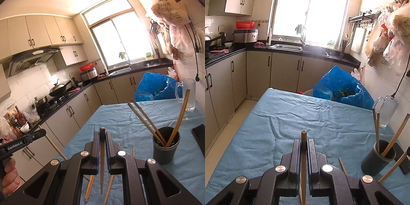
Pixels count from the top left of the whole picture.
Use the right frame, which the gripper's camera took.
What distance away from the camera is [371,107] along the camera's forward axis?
847 mm

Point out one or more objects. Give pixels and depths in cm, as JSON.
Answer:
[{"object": "blue tablecloth", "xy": [305, 120], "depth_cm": 51.7}]

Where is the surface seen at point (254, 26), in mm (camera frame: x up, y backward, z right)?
(1274, -1710, -859)

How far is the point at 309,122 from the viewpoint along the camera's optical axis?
0.510m

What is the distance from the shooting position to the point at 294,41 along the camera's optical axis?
190.1 centimetres

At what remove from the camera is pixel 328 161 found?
1.206ft

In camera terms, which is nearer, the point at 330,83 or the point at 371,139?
the point at 371,139

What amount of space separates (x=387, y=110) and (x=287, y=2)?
2.124m

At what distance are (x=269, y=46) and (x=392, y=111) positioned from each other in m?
1.620

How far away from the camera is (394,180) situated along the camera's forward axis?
1.032ft

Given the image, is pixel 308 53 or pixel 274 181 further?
pixel 308 53

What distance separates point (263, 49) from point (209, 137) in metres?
1.180

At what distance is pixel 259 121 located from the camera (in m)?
0.454

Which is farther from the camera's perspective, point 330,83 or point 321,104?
point 330,83

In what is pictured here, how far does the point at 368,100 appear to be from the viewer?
0.850 m

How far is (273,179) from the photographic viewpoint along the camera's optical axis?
65 millimetres

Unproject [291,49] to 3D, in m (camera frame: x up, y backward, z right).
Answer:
(0.661, -1.500, -0.199)

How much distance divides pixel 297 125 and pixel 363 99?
504 mm
